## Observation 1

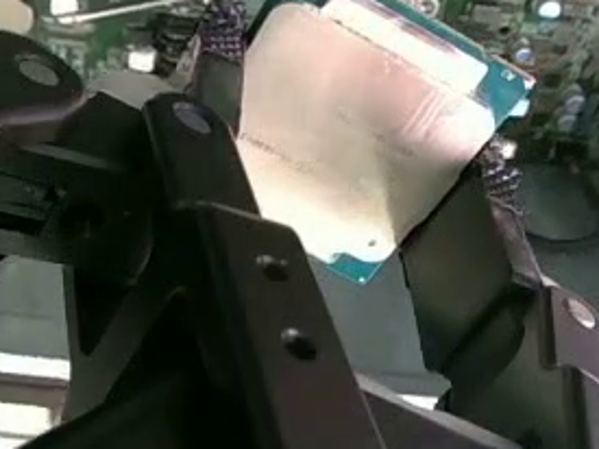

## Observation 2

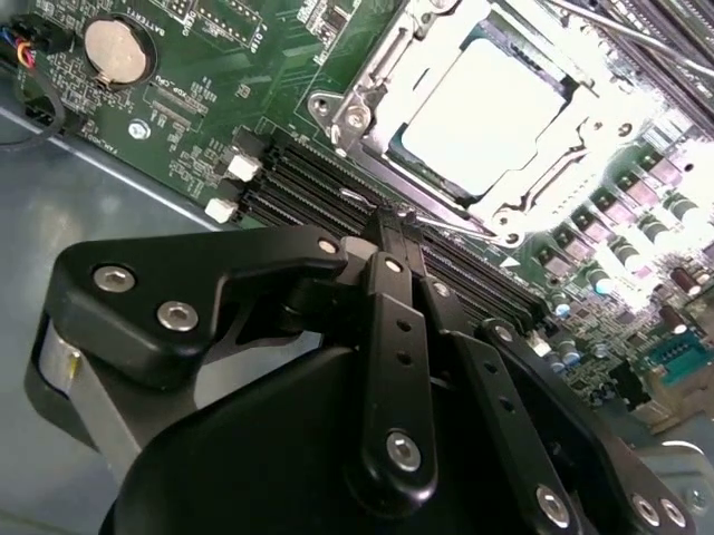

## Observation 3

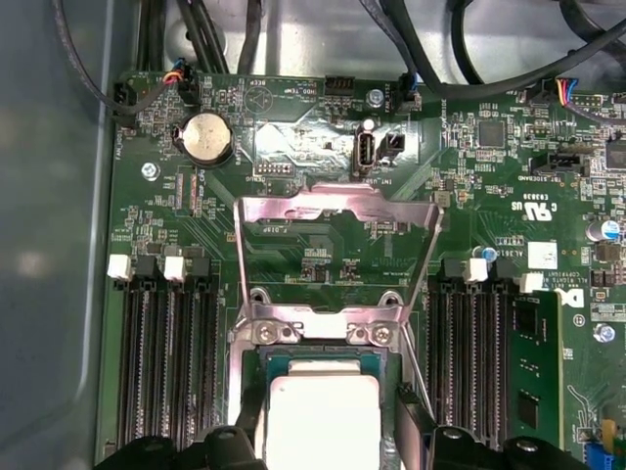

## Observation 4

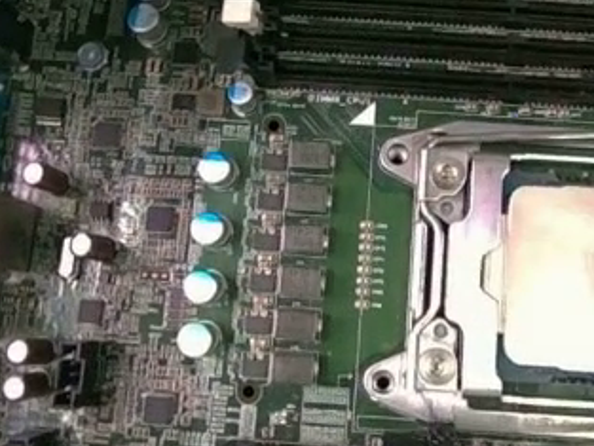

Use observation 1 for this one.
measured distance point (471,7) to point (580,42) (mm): 48
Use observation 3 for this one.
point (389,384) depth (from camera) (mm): 158
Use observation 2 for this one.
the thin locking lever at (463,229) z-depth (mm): 182
